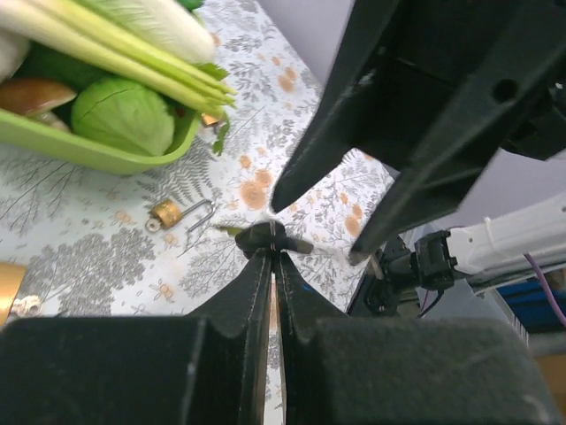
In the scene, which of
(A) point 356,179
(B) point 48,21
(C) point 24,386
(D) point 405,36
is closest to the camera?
(C) point 24,386

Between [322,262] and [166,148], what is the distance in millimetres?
303

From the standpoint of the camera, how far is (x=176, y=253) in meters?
0.410

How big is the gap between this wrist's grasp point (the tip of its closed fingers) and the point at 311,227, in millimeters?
427

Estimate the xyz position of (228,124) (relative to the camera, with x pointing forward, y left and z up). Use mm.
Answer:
(426, 58, 112)

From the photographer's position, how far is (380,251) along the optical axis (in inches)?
26.25

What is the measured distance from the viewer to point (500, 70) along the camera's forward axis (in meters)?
0.120

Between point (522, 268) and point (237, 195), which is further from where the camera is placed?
point (522, 268)

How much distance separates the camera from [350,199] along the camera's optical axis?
26.41 inches

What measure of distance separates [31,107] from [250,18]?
1.681 ft

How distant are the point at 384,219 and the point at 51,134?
294mm

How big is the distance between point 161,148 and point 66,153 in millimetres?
89

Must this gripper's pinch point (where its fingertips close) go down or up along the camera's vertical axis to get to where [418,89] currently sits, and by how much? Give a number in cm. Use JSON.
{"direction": "up", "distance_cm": 7.7}

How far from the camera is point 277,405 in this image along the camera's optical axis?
418mm

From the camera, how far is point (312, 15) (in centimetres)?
71.6

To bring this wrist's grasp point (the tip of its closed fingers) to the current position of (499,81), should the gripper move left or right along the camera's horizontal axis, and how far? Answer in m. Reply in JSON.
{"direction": "right", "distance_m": 0.080}

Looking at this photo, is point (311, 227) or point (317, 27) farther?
point (317, 27)

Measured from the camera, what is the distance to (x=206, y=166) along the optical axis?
485mm

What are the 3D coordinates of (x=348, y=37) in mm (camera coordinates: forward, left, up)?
(143, -30, 74)

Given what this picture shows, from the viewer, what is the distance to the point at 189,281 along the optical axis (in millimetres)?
408

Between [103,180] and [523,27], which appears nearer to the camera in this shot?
[523,27]

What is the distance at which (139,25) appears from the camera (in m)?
0.337

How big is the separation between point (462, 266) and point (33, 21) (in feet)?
1.907

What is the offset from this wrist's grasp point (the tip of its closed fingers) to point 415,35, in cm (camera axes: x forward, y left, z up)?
(0.2, -6.3, 9.7)

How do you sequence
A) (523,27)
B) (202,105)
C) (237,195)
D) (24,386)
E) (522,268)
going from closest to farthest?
(24,386)
(523,27)
(202,105)
(237,195)
(522,268)

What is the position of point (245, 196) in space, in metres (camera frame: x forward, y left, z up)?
(0.509, 0.045, 0.029)
